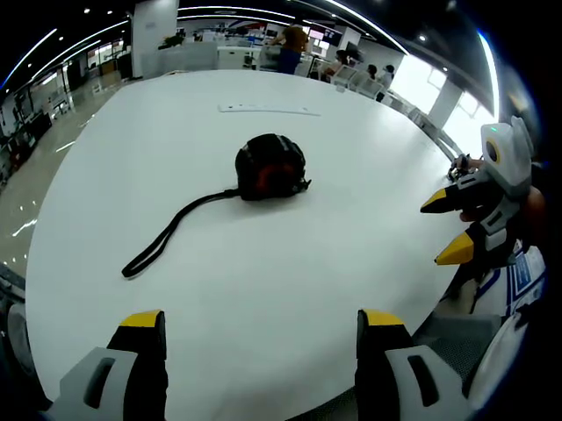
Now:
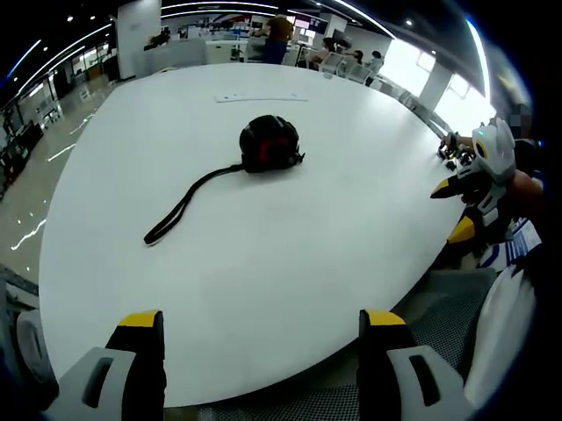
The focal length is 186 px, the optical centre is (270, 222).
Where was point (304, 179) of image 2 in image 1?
[307, 210]
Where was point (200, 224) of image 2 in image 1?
[186, 258]
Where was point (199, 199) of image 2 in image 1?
[187, 227]
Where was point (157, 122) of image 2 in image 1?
[154, 130]
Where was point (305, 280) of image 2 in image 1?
[297, 329]
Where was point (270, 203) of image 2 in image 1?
[266, 238]
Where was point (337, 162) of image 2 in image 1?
[346, 190]
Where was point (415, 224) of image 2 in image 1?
[423, 261]
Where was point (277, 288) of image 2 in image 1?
[266, 338]
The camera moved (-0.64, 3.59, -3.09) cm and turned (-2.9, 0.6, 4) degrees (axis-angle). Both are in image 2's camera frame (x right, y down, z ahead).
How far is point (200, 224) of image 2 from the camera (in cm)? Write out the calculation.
In image 1: (186, 258)
Lens distortion: too large to triangulate
Depth by eye ≈ 22.9 cm
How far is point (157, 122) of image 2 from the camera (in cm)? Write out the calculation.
In image 1: (154, 130)
Lens distortion: too large to triangulate
Depth by eye ≈ 33.7 cm
